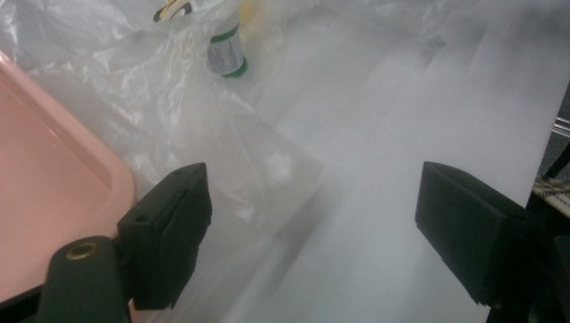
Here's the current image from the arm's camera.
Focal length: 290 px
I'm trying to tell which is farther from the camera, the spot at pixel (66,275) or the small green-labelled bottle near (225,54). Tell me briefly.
Farther: the small green-labelled bottle near (225,54)
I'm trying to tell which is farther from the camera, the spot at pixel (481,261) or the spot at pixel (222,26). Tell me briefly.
Farther: the spot at pixel (222,26)
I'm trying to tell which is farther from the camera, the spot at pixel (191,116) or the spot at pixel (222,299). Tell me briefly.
Farther: the spot at pixel (191,116)
